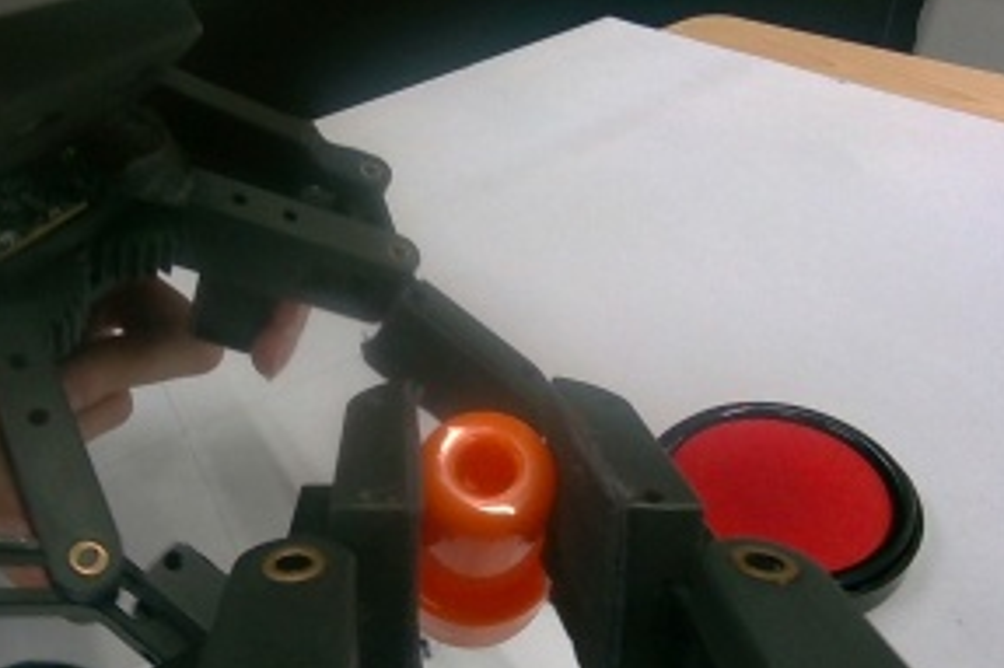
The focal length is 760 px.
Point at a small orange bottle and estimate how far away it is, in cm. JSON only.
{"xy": [484, 456], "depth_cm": 9.3}
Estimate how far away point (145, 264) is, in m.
0.14
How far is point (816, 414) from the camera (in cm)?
21.7
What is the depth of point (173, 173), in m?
0.14
